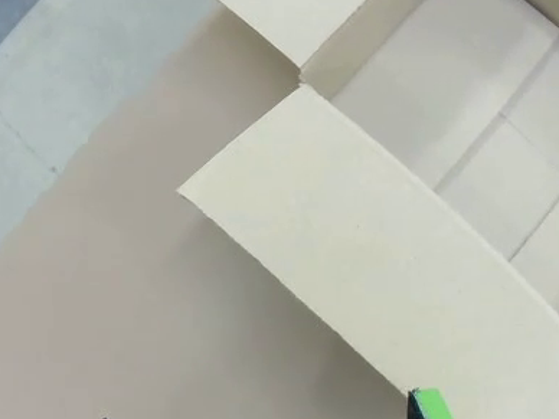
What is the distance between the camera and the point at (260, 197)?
Looking through the camera, the point at (260, 197) is about 32.8 cm away.
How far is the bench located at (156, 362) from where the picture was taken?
The camera's distance to the bench located at (156, 362) comes out to 46.7 cm.
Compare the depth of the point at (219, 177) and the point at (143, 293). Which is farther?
In this photo, of the point at (219, 177) and the point at (143, 293), the more distant one is the point at (143, 293).
